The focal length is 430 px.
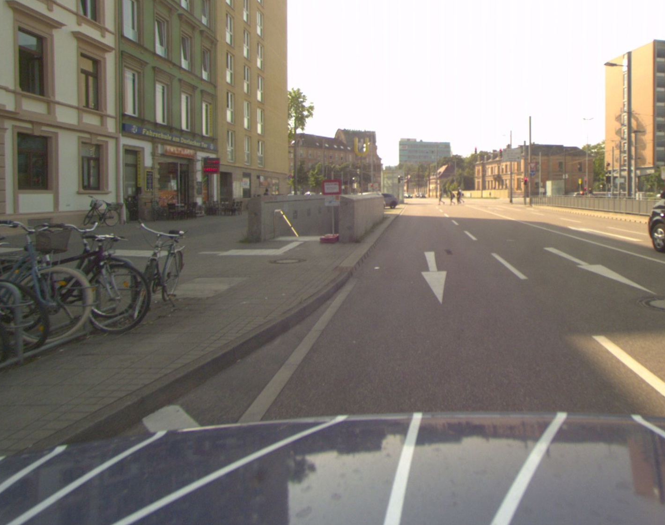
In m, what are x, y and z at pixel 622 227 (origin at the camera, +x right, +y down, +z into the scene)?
(12.39, -1.33, 16.20)

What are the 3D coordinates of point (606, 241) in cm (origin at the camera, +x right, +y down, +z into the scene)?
(842, -55, 1176)

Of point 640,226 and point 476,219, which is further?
point 476,219

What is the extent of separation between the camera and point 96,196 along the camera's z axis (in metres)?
19.3

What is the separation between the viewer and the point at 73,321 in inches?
190

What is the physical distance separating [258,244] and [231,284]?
4.78 m

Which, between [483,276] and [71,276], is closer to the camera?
[71,276]

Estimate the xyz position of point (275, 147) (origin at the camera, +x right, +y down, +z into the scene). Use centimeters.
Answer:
(-488, -1047, 3946)

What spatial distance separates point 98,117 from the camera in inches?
748

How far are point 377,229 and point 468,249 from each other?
6205 millimetres

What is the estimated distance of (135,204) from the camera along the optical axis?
22.1 m

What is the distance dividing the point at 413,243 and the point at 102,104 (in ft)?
47.5

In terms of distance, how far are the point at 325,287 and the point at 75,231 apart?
14.4m

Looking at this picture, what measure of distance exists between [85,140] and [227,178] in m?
13.8

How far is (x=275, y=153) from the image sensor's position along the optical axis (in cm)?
3958

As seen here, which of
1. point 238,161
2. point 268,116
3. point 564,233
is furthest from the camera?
point 268,116

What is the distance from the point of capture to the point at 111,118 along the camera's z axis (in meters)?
19.6

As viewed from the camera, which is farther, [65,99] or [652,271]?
[65,99]

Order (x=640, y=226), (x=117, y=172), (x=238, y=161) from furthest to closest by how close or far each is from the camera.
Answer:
(x=238, y=161) → (x=117, y=172) → (x=640, y=226)

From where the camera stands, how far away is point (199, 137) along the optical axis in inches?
1055

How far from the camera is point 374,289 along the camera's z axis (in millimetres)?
7629

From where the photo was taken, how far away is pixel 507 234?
14.4m

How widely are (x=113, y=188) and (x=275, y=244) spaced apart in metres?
10.6
